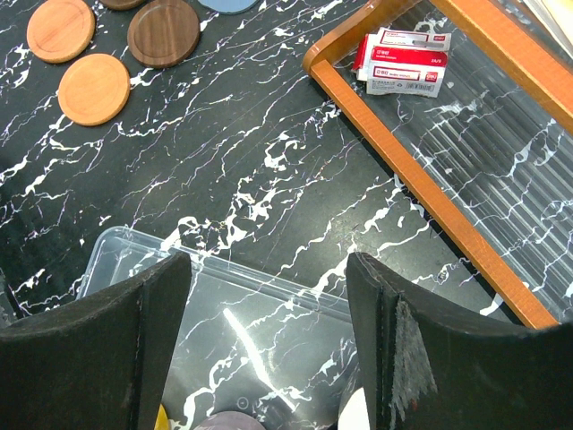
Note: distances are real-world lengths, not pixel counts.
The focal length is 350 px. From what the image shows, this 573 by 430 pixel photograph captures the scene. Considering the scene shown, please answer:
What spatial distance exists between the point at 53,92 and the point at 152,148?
158mm

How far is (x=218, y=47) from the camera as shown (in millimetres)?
400

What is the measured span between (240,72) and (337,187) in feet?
0.563

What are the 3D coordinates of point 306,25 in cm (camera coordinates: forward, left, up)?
(38.8, -2.2, 21.4)

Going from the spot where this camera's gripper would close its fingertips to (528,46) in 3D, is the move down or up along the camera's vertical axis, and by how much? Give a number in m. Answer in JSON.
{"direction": "up", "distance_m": 0.110}

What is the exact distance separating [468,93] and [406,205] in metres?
0.130

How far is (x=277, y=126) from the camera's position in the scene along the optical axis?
1.222ft

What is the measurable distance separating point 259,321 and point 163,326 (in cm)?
23.6

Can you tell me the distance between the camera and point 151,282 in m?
0.103

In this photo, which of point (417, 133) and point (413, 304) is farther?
point (417, 133)

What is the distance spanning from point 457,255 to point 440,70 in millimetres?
169

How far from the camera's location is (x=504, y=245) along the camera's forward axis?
12.53 inches

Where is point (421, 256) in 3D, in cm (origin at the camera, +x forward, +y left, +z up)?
(32.8, -12.5, -3.6)

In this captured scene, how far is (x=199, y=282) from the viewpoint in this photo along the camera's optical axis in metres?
0.355

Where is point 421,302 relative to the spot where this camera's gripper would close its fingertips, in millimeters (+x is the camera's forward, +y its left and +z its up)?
(-60, -42, -5)

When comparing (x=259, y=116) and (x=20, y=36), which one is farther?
(x=20, y=36)

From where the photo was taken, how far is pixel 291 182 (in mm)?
359

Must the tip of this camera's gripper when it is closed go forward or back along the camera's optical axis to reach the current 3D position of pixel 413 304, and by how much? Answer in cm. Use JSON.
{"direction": "back", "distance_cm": 6.2}

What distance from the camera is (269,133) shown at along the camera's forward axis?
1.222ft

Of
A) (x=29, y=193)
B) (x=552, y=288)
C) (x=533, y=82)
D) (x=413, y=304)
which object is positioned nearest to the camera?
(x=413, y=304)

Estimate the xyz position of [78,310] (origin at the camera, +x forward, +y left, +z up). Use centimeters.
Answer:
(8.2, 4.9, -2.2)

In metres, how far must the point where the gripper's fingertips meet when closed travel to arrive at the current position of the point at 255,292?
0.204

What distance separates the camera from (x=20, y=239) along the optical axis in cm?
39.5

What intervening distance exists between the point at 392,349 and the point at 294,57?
1.181ft

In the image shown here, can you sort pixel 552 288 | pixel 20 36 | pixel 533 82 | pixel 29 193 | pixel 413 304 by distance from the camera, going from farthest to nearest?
pixel 20 36, pixel 29 193, pixel 552 288, pixel 533 82, pixel 413 304

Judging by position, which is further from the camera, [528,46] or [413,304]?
[528,46]

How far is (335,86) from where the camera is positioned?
0.344 m
